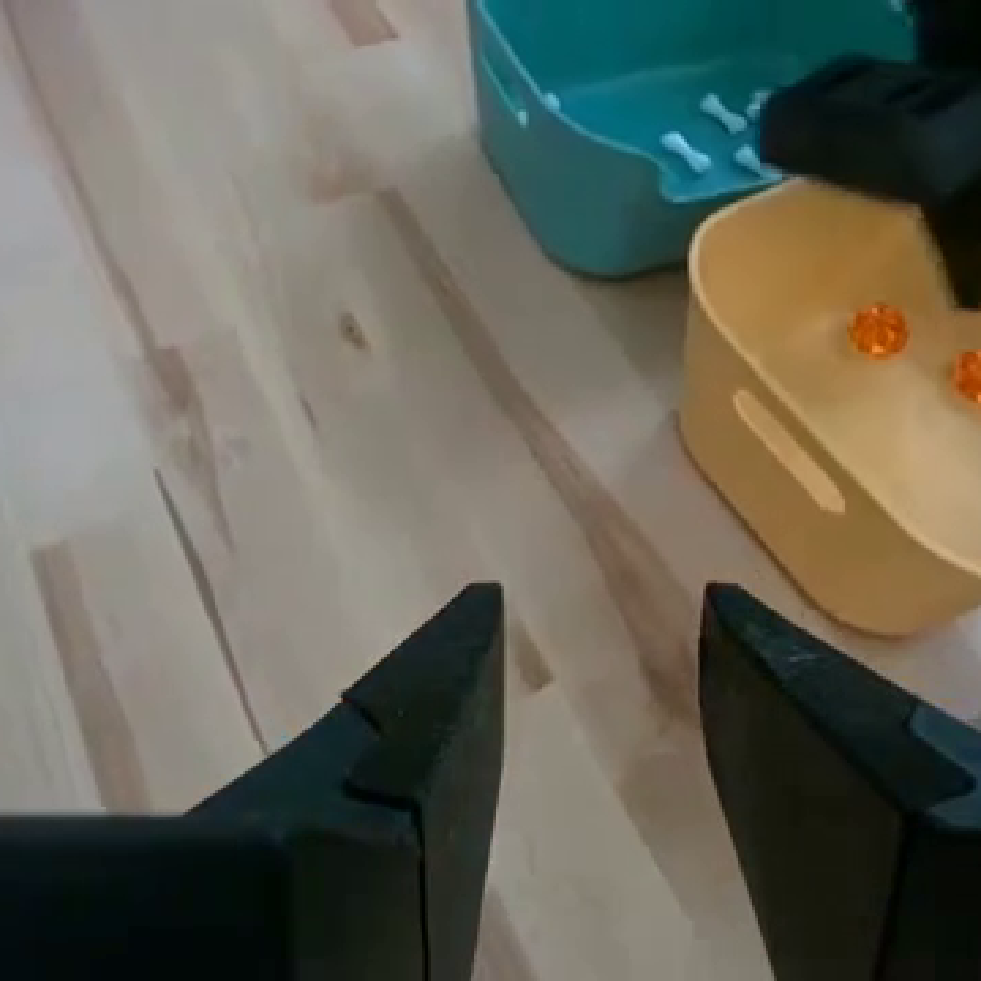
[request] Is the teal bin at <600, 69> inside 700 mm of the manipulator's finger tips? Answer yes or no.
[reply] Yes.
